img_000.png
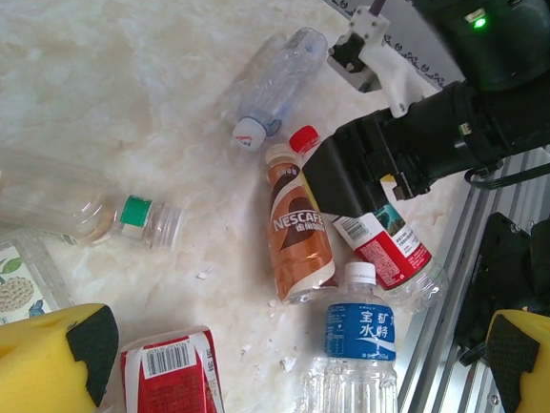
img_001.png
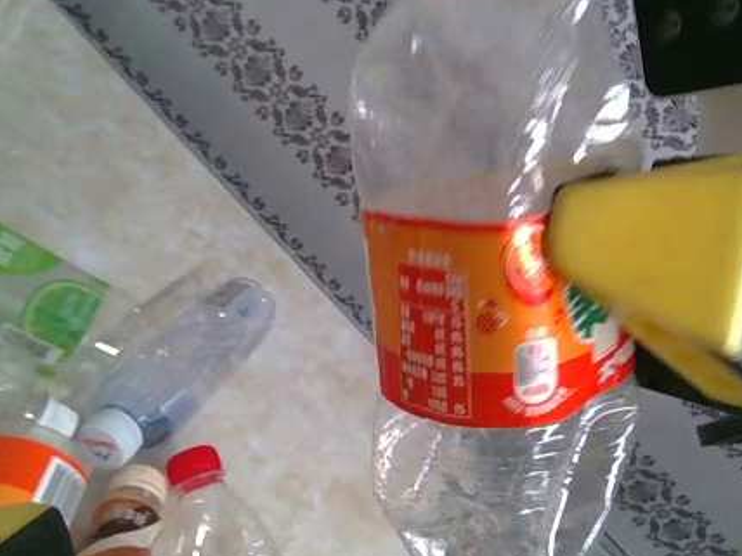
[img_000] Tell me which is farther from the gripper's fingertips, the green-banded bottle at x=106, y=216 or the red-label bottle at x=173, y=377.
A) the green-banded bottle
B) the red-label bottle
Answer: A)
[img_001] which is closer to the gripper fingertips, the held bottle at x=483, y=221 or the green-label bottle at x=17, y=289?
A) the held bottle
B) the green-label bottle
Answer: A)
